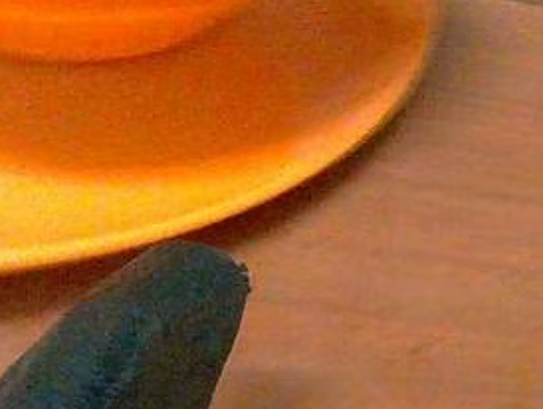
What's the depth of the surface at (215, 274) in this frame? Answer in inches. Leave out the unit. 3.9
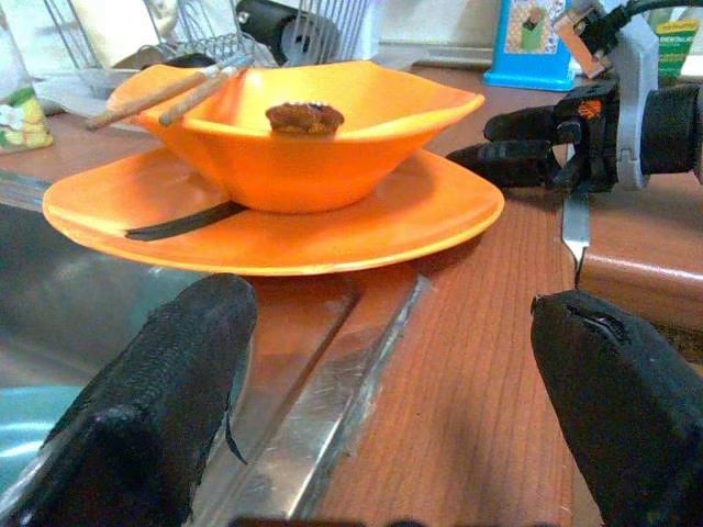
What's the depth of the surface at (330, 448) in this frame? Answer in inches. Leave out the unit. 5.1
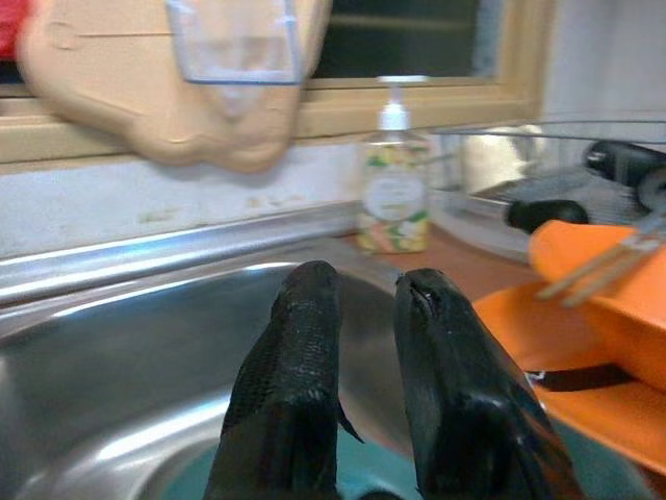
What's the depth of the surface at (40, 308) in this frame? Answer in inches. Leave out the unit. 14.4
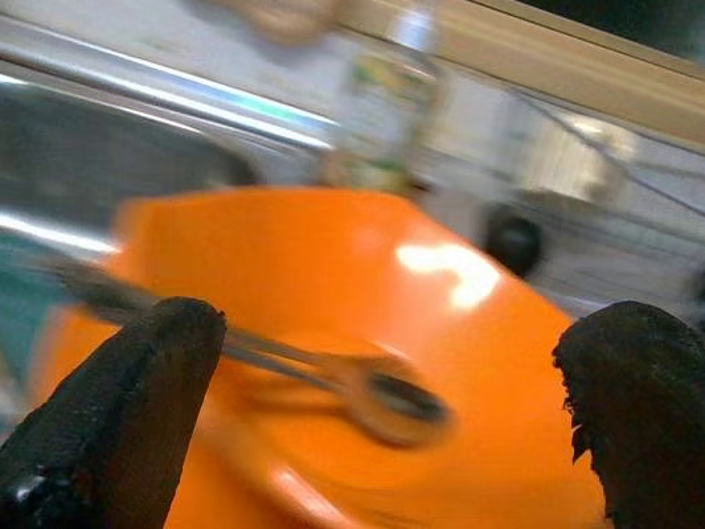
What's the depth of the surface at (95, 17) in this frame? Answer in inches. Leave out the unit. 21.6
